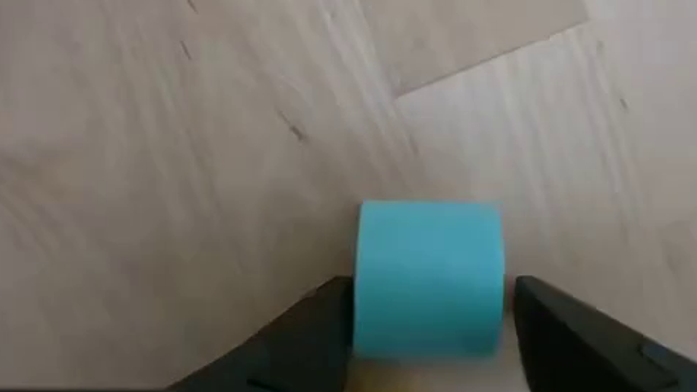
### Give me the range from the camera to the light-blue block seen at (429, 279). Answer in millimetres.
90 mm

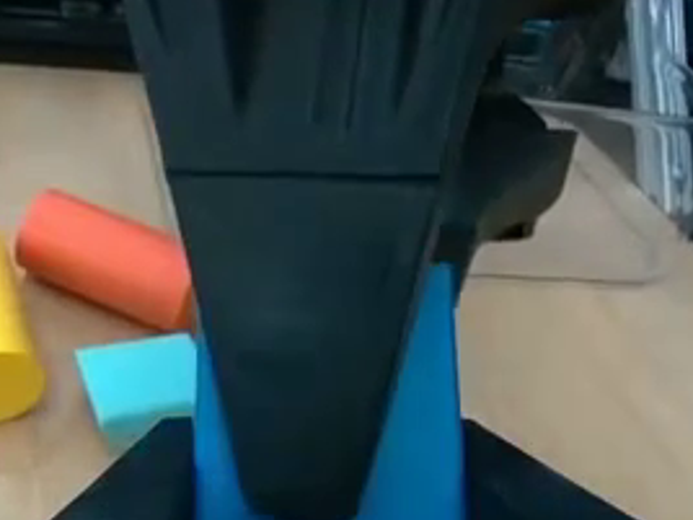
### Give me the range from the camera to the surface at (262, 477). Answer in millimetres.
84 mm

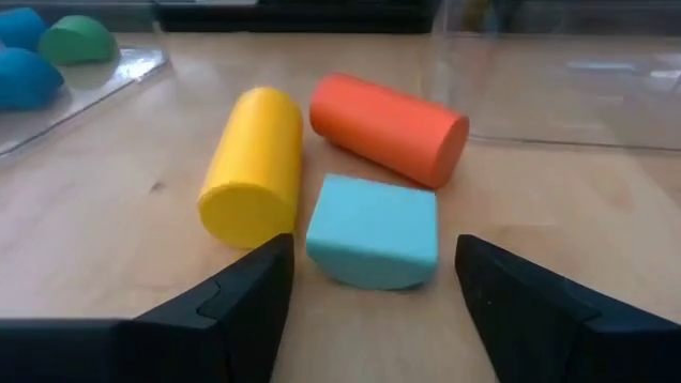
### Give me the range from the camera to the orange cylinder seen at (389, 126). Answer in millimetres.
131 mm

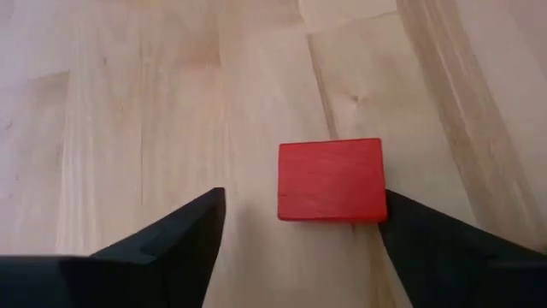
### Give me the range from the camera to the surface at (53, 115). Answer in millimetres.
157 mm

